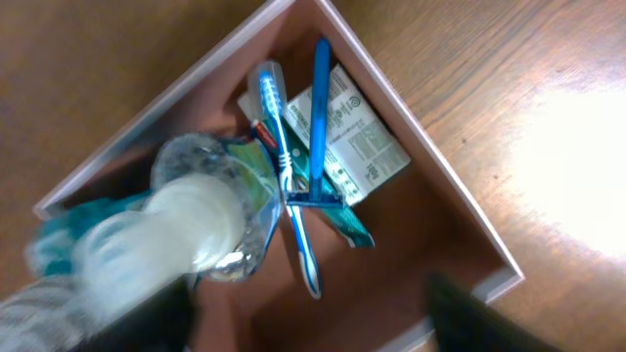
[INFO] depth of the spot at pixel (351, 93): 22 cm
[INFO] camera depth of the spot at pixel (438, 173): 18 cm
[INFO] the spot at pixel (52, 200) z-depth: 18 cm
